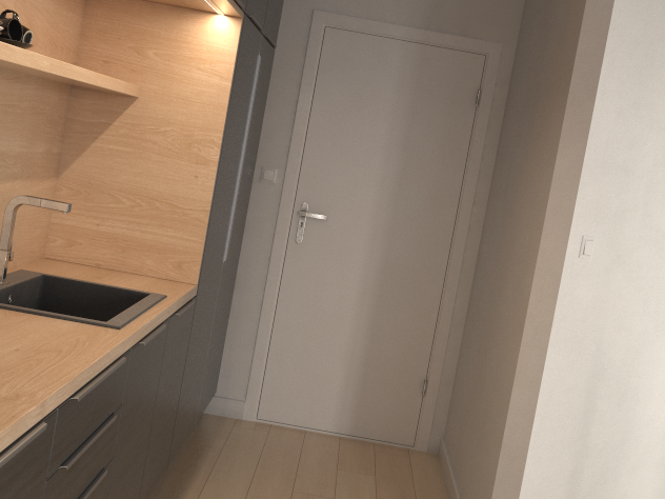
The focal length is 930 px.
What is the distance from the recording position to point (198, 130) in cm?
353

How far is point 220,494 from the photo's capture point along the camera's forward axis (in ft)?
12.6

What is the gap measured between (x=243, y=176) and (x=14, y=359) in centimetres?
231

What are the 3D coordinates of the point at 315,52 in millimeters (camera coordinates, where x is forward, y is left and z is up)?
(4691, 88, 999)

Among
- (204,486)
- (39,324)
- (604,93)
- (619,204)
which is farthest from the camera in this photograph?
(204,486)

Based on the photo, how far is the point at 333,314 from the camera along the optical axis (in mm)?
4825

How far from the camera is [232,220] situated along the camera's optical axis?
13.7ft

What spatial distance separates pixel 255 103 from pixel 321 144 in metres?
0.55

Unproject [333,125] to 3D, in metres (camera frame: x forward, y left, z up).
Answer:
(4.73, 0.00, 0.63)

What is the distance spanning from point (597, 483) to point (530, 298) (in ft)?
2.88

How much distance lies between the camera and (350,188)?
15.6 feet

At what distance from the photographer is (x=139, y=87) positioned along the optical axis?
11.5 feet

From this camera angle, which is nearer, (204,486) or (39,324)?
(39,324)

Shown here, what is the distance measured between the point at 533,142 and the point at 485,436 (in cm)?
117

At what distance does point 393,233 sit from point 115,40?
6.02 ft

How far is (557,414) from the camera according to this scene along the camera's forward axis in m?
3.32

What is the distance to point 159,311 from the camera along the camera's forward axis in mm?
2977

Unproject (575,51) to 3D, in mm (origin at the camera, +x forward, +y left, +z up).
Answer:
(3198, -844, 690)

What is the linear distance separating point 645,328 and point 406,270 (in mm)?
1437

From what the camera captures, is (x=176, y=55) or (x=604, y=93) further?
(x=176, y=55)

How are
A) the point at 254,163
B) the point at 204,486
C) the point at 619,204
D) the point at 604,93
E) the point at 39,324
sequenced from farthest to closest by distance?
the point at 254,163, the point at 204,486, the point at 619,204, the point at 604,93, the point at 39,324

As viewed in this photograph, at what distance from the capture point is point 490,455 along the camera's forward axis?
3.48 meters

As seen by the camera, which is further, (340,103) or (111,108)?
(340,103)
